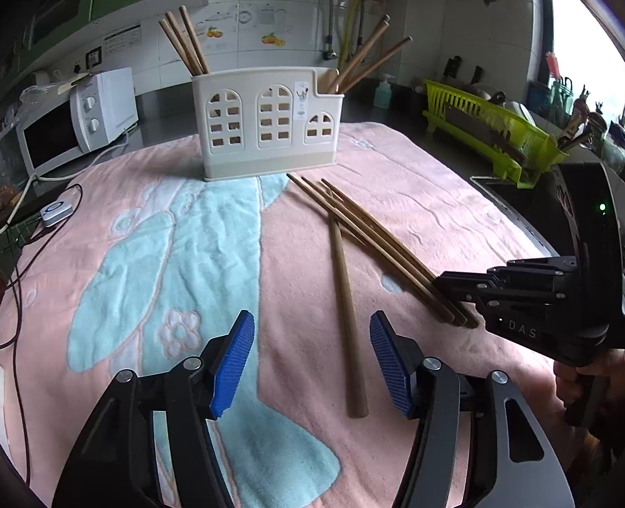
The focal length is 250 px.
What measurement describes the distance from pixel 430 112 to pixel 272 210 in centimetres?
72.6

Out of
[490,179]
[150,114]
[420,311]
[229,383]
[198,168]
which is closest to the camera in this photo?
[229,383]

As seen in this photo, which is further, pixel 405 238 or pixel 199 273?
pixel 405 238

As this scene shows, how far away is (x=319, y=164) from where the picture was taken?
1.108 feet

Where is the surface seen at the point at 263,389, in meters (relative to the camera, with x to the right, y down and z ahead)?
(-0.030, 0.083, 0.132)

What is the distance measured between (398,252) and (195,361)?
0.640ft

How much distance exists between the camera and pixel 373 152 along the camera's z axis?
0.400 m

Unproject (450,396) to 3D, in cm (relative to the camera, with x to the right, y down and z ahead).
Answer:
(4.1, 4.3, 5.6)

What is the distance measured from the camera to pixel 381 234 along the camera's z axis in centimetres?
23.7

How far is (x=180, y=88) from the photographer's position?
0.720m

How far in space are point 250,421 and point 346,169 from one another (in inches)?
12.87

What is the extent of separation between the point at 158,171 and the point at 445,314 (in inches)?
16.88

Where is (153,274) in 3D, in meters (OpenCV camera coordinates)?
(-0.141, 0.018, 0.184)

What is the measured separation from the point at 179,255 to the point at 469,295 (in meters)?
0.245

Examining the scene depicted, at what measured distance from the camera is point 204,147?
268 millimetres

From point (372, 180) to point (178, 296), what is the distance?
0.279 m

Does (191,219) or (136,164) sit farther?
(136,164)

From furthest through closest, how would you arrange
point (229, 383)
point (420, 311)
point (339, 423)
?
point (420, 311)
point (339, 423)
point (229, 383)

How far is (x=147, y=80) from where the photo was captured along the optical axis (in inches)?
24.98

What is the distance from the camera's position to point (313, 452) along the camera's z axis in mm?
105

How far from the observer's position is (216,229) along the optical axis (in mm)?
229

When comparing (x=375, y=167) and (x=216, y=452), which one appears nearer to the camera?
(x=216, y=452)

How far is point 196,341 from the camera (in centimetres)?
14.9
